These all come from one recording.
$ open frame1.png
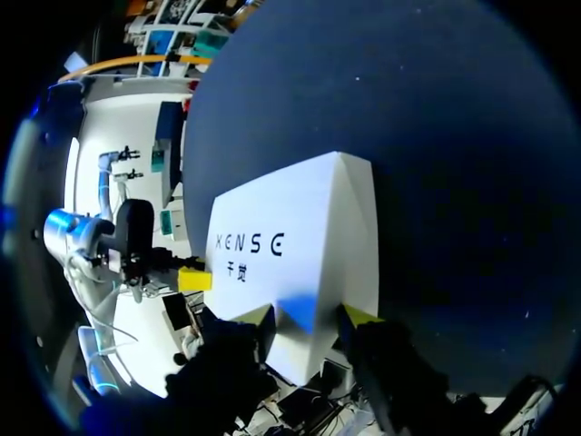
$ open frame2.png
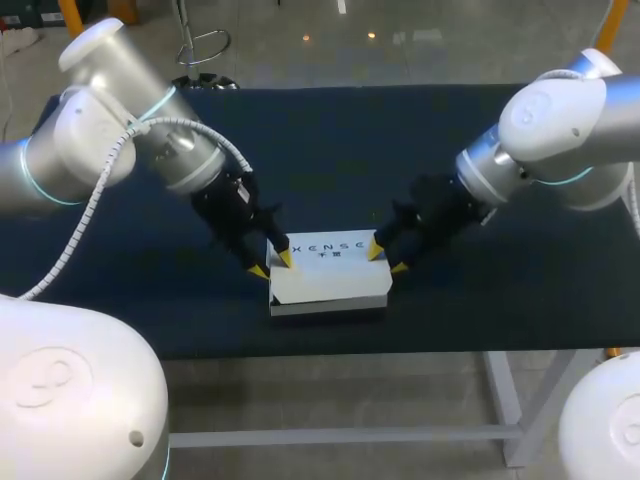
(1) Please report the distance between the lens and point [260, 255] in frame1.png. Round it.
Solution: I'd estimate 13 cm.
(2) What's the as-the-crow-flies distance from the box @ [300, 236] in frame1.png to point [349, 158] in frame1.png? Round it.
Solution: About 5 cm, straight-line.
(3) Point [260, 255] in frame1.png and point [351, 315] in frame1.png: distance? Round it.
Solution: About 7 cm, straight-line.
